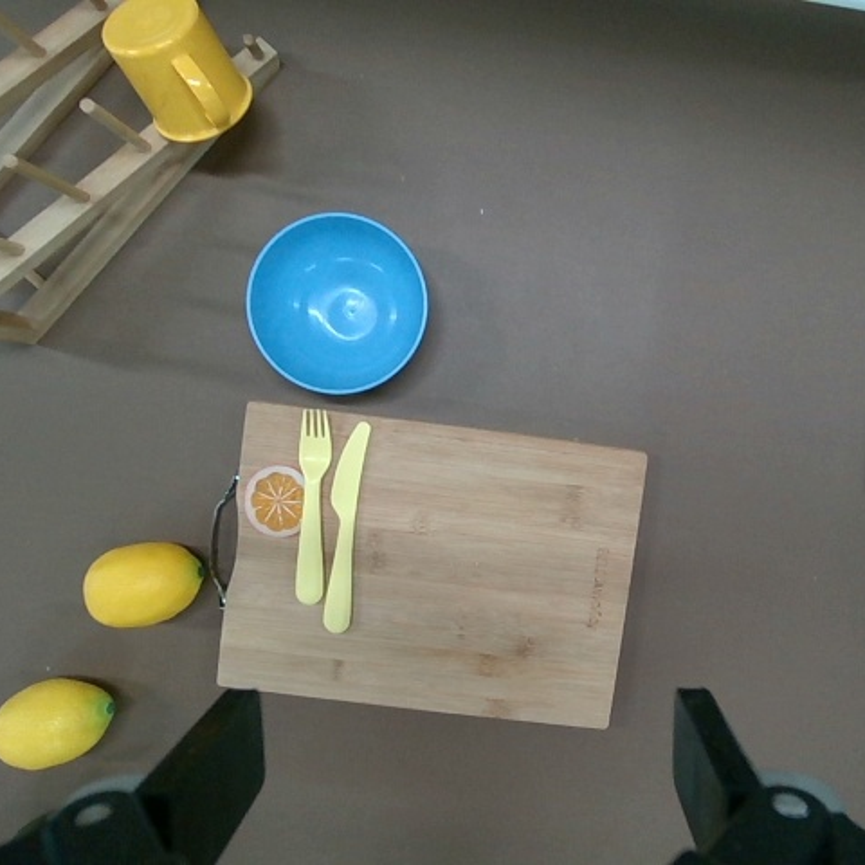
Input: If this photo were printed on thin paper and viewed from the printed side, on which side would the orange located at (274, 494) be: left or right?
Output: left
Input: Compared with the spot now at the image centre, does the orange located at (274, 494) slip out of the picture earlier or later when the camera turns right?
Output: earlier
